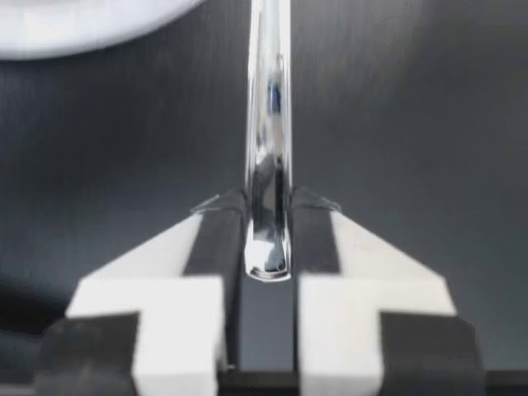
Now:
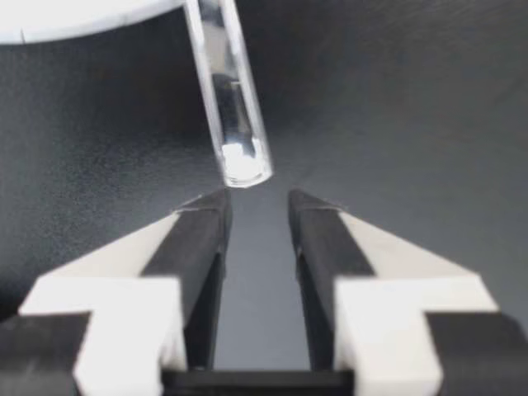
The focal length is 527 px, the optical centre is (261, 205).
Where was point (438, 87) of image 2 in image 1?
[315, 90]
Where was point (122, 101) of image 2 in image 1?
[93, 99]
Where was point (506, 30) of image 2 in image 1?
[352, 51]
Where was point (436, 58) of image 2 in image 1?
[310, 70]
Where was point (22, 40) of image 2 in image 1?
[27, 45]
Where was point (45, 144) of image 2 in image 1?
[32, 134]
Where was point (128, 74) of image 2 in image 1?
[98, 79]
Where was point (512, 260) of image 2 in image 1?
[388, 224]
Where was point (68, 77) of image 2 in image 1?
[52, 80]
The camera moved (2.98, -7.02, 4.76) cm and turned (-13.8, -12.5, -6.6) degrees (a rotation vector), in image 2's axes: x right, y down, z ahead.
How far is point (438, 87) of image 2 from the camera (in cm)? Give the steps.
Match in image 1: (315, 90)
Lens distortion: small
Corrected for the turn = (315, 90) rotated by (13.8, 12.5, 6.6) degrees = (470, -49)
Shift in y = -49 − 87 = -136 px
Pixels from centre = -49 − 205 = -254 px
Depth = (focal length × move down − pixels from centre × move ahead) / shift = (527 × (-7.02) − (-254) × 4.76) / (-136) = (-3699.54 − (-1209.04)) / (-136) = -2490.5 / (-136) = 18.3 cm
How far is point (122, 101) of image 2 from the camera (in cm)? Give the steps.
Match in image 1: (93, 99)
Lens distortion: small
Corrected for the turn = (93, 99) rotated by (13.8, 12.5, 6.6) degrees = (226, -48)
Shift in y = -48 − 101 = -149 px
Pixels from centre = -48 − 205 = -253 px
Depth = (focal length × move down − pixels from centre × move ahead) / shift = (527 × (-7.02) − (-253) × 4.76) / (-149) = (-3699.54 − (-1204.28)) / (-149) = -2495.26 / (-149) = 16.7 cm
